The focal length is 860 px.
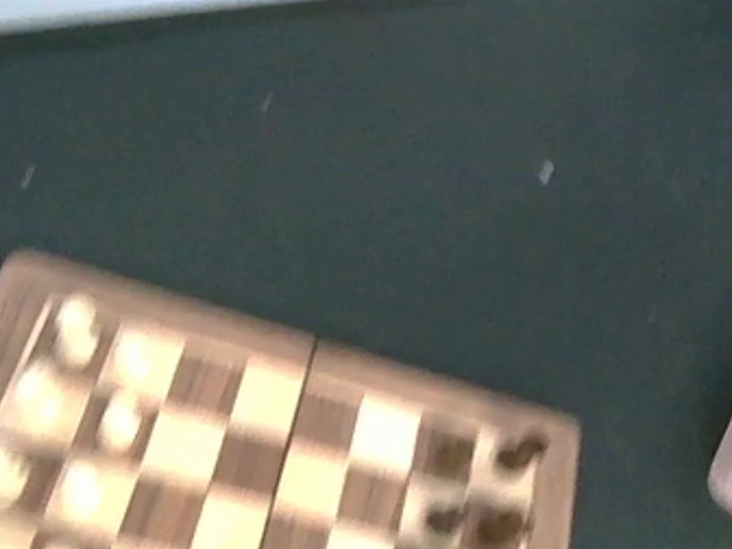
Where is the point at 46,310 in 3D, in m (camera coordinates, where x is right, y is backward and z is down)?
(-0.141, -0.392, 0.017)

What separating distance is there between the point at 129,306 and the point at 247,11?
225mm

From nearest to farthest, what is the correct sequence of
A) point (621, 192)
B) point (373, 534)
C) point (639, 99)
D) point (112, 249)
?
point (373, 534) → point (112, 249) → point (621, 192) → point (639, 99)

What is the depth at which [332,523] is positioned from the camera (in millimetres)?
377

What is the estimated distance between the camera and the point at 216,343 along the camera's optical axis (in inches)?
15.90

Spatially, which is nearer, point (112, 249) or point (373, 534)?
point (373, 534)

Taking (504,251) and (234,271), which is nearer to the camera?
(234,271)

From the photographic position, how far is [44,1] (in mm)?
509

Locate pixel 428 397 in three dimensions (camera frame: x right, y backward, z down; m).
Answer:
(0.031, -0.418, 0.061)

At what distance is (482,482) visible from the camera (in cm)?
40.4

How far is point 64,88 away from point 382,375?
0.767 ft

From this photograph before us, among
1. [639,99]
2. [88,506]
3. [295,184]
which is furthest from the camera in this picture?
[639,99]

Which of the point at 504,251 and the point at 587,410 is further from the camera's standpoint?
the point at 504,251

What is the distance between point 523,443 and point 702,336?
0.564 feet

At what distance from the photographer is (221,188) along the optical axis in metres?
0.474

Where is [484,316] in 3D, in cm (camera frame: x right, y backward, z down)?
(6.7, -47.8, 2.4)

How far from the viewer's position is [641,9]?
645 millimetres

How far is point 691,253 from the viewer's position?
0.543 m

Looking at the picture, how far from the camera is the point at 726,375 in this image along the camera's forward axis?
1.651 ft

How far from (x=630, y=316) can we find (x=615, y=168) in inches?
4.30

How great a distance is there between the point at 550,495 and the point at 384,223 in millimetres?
178

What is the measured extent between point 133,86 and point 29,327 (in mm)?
166

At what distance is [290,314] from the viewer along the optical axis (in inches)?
17.64
